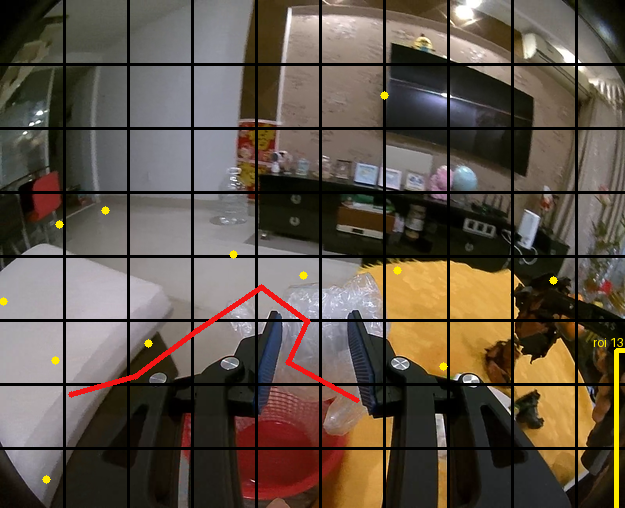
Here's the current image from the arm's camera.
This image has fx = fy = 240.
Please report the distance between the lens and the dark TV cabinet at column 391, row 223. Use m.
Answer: 1.38 metres
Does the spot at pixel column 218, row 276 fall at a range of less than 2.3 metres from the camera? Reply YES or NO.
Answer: YES
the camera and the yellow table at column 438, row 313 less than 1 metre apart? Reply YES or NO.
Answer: YES
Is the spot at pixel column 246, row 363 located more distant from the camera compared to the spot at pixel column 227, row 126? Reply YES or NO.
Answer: NO
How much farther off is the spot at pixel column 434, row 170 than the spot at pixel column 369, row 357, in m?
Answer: 1.42 metres
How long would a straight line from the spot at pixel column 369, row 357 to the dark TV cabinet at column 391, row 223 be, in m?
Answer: 1.40 metres
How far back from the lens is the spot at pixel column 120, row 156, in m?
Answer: 1.93 metres
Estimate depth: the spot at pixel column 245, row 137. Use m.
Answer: 1.63 metres
